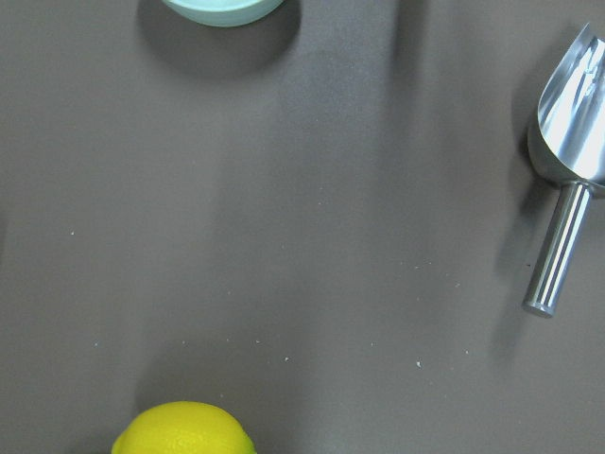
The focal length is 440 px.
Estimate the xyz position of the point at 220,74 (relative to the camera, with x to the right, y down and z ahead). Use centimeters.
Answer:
(-6.7, -12.3, 35.6)

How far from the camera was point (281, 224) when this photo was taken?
0.339 m

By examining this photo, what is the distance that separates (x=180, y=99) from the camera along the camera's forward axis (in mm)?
353

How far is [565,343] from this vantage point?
0.327 metres

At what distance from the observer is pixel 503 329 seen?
329 mm

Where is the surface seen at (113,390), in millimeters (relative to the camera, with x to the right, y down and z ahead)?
(-141, 122, 324)

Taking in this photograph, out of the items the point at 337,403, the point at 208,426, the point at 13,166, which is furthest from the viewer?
the point at 13,166

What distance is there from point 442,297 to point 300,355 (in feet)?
0.381

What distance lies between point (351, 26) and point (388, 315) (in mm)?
236

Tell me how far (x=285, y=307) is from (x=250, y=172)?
0.108 meters

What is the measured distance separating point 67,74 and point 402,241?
30.1cm

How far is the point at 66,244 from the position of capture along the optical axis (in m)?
0.338

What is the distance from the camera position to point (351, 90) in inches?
13.91

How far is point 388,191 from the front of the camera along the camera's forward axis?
34.2 cm

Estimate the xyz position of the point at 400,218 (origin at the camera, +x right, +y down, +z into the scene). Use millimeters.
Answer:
(75, -6, 339)

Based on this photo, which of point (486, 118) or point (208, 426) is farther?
point (486, 118)

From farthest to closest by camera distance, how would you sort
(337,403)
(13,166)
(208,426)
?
1. (13,166)
2. (337,403)
3. (208,426)

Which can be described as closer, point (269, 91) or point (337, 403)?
point (337, 403)

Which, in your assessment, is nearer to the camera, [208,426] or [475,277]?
[208,426]

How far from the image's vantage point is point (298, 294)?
33.2cm

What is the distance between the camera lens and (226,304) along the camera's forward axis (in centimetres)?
33.1

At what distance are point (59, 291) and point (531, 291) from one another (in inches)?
13.27

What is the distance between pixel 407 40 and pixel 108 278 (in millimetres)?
305
